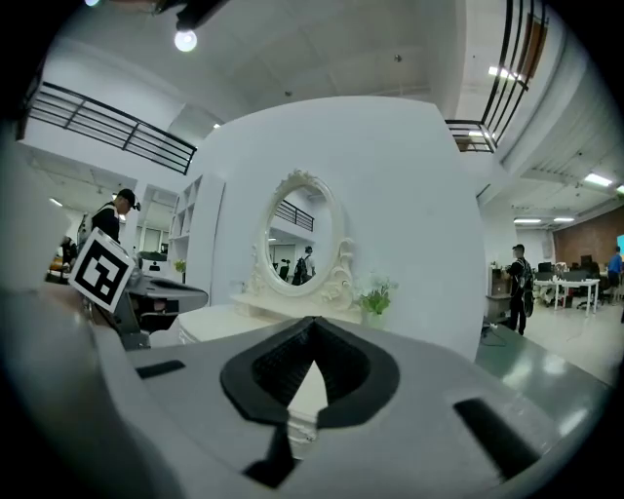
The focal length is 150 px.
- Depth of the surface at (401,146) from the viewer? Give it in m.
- 0.617 m.
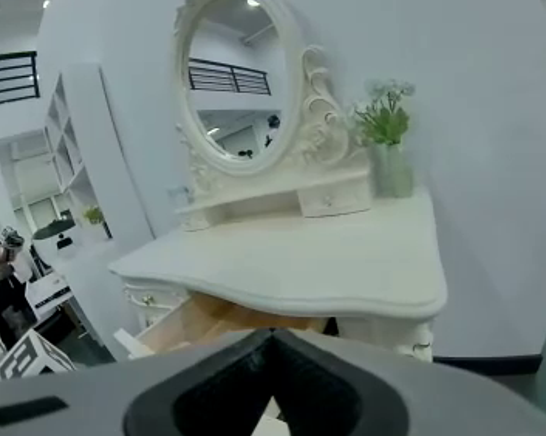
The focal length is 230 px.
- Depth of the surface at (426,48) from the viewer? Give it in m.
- 0.414 m.
